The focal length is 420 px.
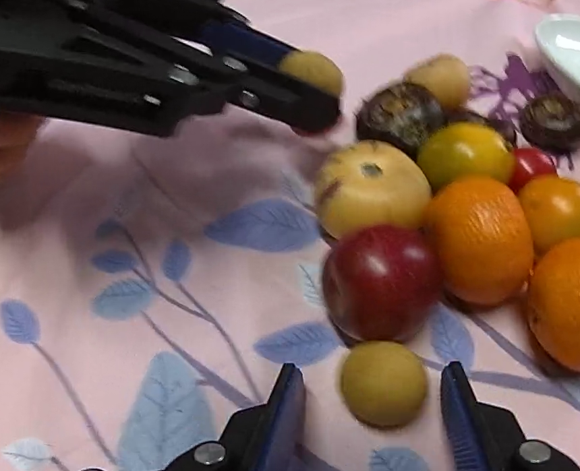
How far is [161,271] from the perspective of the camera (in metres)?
0.164

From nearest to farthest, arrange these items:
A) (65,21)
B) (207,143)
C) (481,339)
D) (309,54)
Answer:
1. (65,21)
2. (481,339)
3. (309,54)
4. (207,143)

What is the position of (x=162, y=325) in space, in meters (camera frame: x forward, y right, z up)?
(0.148, -0.049, -0.032)

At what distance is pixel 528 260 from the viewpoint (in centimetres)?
12.1

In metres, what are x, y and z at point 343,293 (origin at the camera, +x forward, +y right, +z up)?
(0.122, 0.016, -0.017)

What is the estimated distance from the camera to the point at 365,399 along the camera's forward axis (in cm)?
10.9

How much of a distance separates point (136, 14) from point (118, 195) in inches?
3.44

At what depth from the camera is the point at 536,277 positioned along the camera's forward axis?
0.386 ft

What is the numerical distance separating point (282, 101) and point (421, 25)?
24.5cm

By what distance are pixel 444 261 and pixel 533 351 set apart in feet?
0.163

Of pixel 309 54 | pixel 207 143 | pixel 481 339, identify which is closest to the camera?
pixel 481 339

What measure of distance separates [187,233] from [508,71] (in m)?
0.240

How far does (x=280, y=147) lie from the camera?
0.212 m

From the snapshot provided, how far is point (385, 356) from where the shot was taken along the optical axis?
0.371ft

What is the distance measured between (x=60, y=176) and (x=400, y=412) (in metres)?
0.214

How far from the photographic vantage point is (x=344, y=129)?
0.721 feet

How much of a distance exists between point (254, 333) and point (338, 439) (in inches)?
1.86

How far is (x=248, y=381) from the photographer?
0.131 metres

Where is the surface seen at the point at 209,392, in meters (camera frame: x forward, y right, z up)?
(0.129, -0.028, -0.051)

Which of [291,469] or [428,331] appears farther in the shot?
[428,331]

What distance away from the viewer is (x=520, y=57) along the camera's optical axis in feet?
0.872

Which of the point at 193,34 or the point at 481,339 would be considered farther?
the point at 193,34

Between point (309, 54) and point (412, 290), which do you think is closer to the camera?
point (412, 290)
